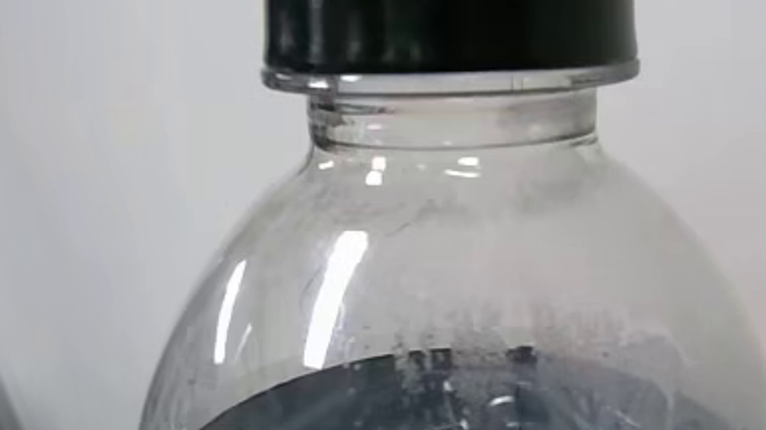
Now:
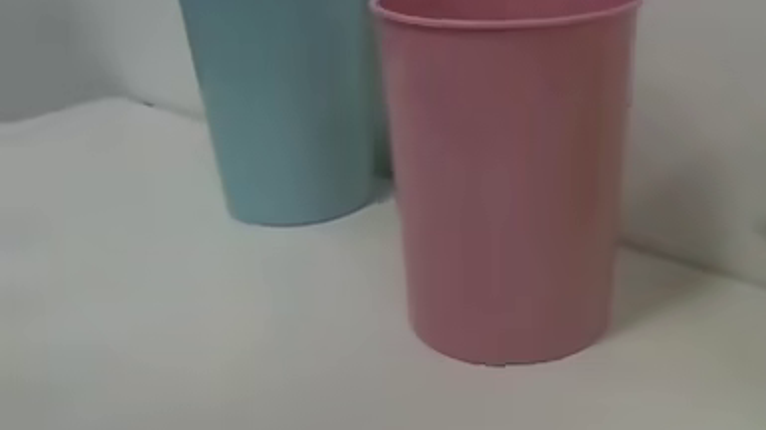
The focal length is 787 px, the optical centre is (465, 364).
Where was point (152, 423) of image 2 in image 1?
out of view
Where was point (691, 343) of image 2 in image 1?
out of view
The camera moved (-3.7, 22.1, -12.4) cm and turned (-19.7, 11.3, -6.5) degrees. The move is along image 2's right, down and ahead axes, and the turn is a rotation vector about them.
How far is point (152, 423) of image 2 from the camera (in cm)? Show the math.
Match in image 1: out of view, so can't triangulate
Depth ≈ 49.2 cm
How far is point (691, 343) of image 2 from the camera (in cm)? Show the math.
Match in image 1: out of view, so can't triangulate
Depth ≈ 55.5 cm
